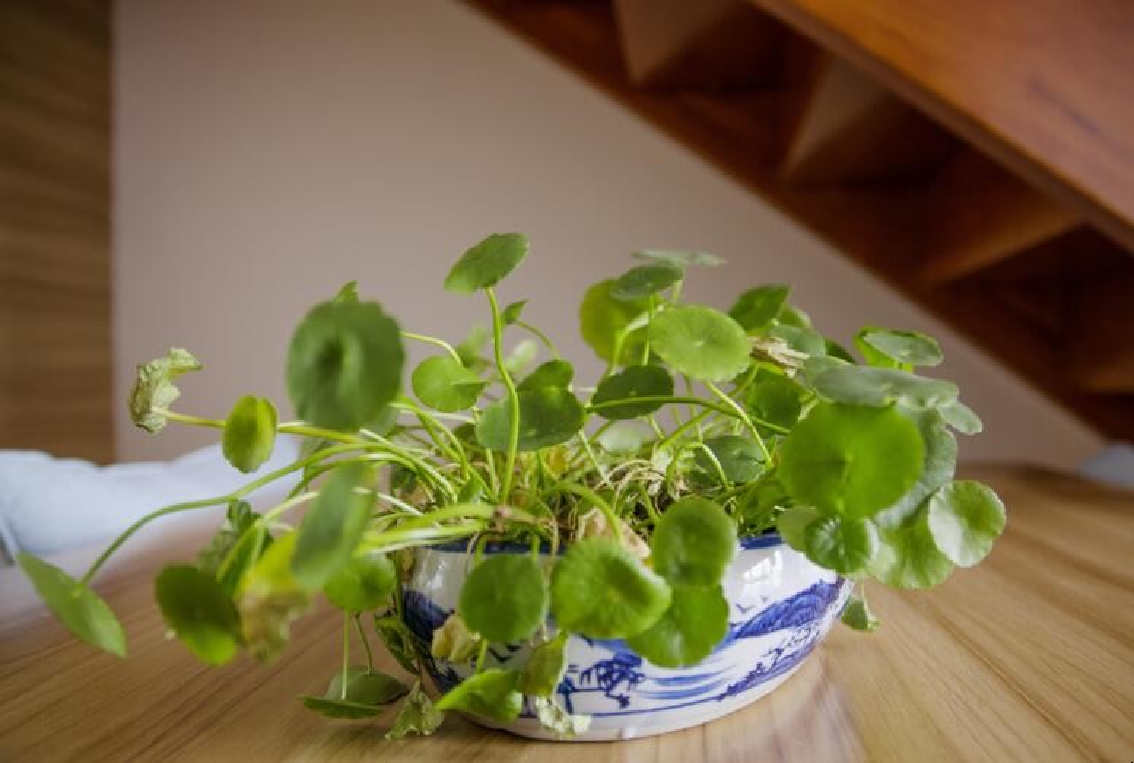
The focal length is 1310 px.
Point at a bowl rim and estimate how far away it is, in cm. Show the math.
Pixel: (543, 549)
Opposite edges: (418, 549), (783, 540)
Apparent size = sqrt((783 - 418)^2 + (549 - 540)^2) = 365 px
True size: about 16.4 cm
Depth = focal length * true size / apparent size = 1310 * 16.4 / 365 = 58.9 cm
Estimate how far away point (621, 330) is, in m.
0.756
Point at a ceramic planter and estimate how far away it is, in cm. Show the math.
Pixel: (637, 684)
Opposite edges: (426, 649), (829, 628)
Apparent size = sqrt((829 - 426)^2 + (649 - 628)^2) = 404 px
True size: about 18.6 cm
Depth = focal length * true size / apparent size = 1310 * 18.6 / 404 = 60.3 cm
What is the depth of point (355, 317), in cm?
49.2
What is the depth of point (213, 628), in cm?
53.0
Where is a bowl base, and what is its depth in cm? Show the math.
Pixel: (637, 721)
Opposite edges: (467, 718), (794, 674)
Apparent size = sqrt((794 - 467)^2 + (718 - 674)^2) = 330 px
True size: about 15.3 cm
Depth = focal length * true size / apparent size = 1310 * 15.3 / 330 = 60.7 cm
